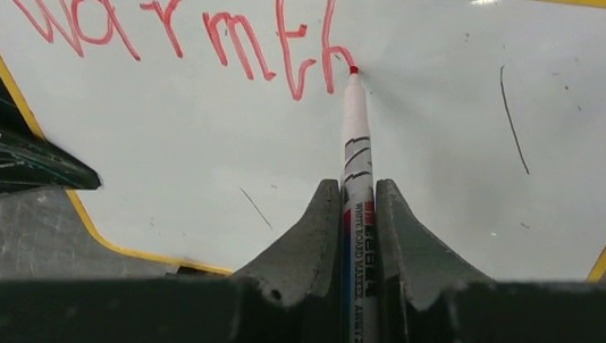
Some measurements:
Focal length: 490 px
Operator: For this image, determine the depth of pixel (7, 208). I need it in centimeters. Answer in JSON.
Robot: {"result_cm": 39.0}
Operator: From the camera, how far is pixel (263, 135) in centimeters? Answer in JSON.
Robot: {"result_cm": 22.7}
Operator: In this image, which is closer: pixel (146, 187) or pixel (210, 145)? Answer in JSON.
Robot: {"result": "pixel (210, 145)"}
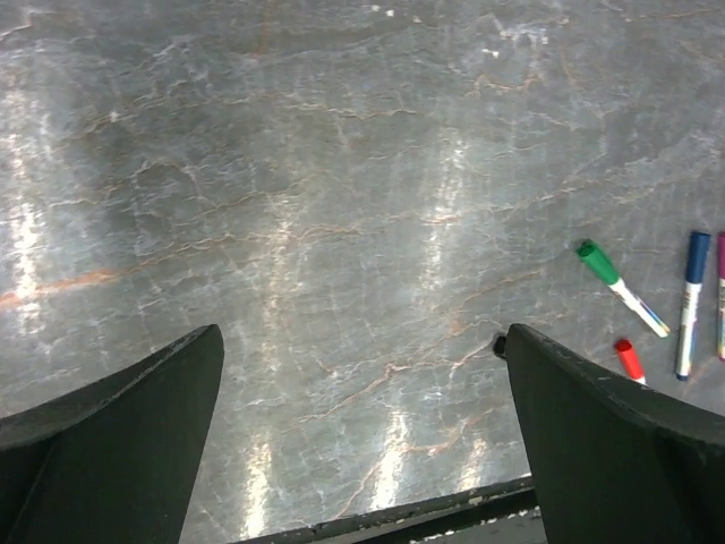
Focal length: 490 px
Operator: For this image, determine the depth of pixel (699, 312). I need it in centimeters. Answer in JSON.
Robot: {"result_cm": 40.5}
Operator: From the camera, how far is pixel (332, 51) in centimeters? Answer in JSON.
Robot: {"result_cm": 20.9}
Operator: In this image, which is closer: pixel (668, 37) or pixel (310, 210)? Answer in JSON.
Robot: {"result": "pixel (310, 210)"}
